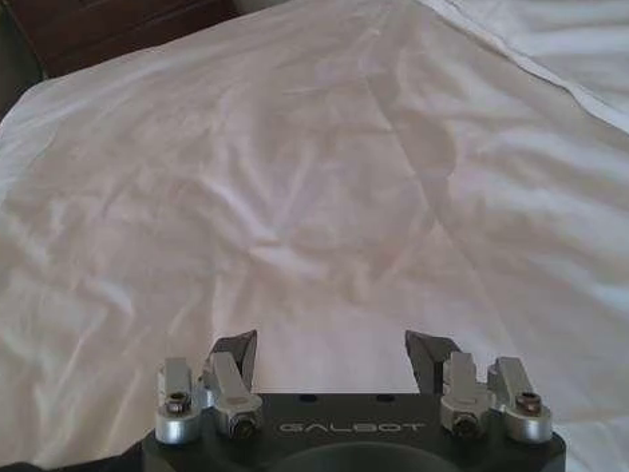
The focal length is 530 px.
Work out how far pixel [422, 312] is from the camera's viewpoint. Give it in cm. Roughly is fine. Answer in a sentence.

Pixel [422, 312] sits about 41 centimeters away.

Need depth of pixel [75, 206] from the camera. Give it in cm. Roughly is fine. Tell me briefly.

Roughly 78 centimeters.

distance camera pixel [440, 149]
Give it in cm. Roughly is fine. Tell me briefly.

Around 60 centimeters.

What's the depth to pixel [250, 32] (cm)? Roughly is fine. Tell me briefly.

Maybe 127 centimeters.

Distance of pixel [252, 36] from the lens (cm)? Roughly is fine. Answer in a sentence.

It's about 124 centimeters away.

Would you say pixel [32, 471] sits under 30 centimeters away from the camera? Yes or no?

no

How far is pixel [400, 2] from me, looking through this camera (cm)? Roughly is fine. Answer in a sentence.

It's about 104 centimeters away.

